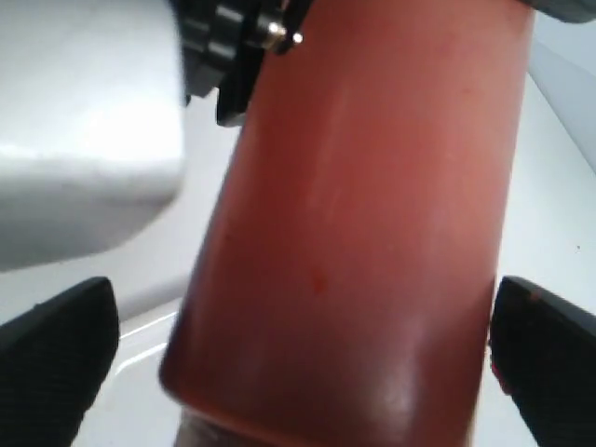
Kindly provide the distance between the point at [429, 75] and the bottle near [353, 233].
The distance from the point at [429, 75] to the bottle near [353, 233] is 3.7 cm.
Is the bottle near [353, 233] more than 4 cm from where the picture was taken?
yes
Report the depth value at the point at [358, 208].
The depth of the point at [358, 208] is 9.1 cm.
depth from camera for the point at [291, 161]
The depth at the point at [291, 161] is 9.6 cm.
Tell me the distance from the camera to the point at [571, 385].
The point at [571, 385] lies at roughly 9.0 cm from the camera.
How far from the camera would you say the point at [313, 263] is?
The point at [313, 263] is at a depth of 8.9 cm.
How distant is the point at [358, 208] from the point at [301, 358]?
The Euclidean distance from the point at [301, 358] to the point at [358, 208] measures 3.1 cm.
